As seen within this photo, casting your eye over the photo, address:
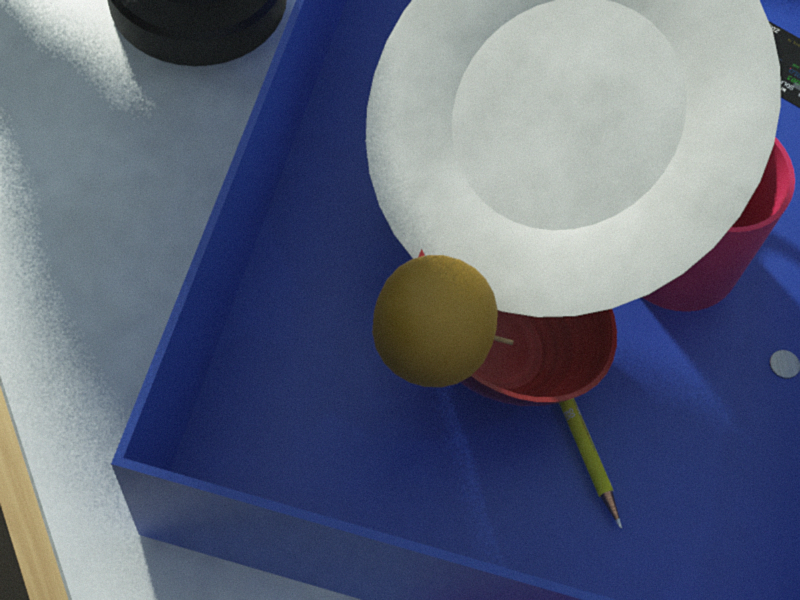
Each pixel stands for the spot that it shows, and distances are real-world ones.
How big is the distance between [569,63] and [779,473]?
271mm

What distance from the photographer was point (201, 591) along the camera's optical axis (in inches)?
27.58

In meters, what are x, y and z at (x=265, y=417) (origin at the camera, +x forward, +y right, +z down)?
(0.745, -0.079, 0.069)

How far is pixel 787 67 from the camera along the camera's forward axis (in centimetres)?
88.8

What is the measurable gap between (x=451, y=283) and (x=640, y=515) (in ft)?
0.668

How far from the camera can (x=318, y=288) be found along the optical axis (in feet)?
2.576

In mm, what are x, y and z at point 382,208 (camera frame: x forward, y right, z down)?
(736, -10, -53)

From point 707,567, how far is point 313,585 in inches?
8.81

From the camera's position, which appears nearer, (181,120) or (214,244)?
(214,244)

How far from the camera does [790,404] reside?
30.44 inches

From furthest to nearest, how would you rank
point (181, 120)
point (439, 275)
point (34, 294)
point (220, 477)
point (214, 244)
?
point (181, 120), point (34, 294), point (220, 477), point (214, 244), point (439, 275)

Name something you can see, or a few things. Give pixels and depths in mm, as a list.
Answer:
- coin (784, 364): 783 mm

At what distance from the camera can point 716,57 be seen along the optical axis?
679 millimetres

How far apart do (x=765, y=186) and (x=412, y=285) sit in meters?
0.256

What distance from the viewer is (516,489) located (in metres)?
0.736

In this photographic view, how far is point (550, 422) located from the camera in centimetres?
75.7

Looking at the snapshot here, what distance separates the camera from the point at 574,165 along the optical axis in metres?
0.706

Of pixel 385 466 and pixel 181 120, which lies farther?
pixel 181 120
